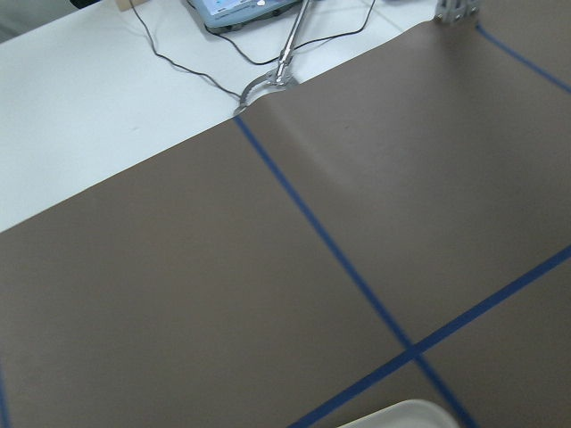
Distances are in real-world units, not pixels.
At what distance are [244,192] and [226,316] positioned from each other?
163mm

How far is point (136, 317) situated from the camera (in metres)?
0.465

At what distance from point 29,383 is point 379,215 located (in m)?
0.429

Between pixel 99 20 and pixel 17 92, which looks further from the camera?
pixel 99 20

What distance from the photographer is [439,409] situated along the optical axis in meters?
0.376

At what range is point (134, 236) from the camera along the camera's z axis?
523mm

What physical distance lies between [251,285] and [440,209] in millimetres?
236

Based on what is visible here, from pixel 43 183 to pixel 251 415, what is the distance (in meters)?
0.578

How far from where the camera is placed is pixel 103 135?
77.7cm

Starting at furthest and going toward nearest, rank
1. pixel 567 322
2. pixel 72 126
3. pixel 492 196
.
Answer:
1. pixel 72 126
2. pixel 492 196
3. pixel 567 322

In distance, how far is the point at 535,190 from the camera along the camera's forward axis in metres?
0.478

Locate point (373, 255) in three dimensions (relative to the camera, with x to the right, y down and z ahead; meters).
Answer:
(0.098, 0.044, 0.464)

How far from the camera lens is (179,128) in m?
0.759

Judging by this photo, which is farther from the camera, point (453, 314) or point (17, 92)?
point (17, 92)

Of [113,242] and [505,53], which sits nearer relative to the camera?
[113,242]

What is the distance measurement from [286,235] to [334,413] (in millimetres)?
198

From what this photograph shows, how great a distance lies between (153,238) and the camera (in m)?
0.518

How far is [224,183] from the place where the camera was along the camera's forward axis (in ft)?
1.795

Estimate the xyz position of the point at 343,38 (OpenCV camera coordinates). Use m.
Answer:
(0.114, -0.356, 0.831)

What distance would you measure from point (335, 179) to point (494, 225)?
0.625ft

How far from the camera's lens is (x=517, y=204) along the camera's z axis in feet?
1.549

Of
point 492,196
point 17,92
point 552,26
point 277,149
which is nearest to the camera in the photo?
point 492,196

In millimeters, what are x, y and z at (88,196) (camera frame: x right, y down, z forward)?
(-269, -27, 566)
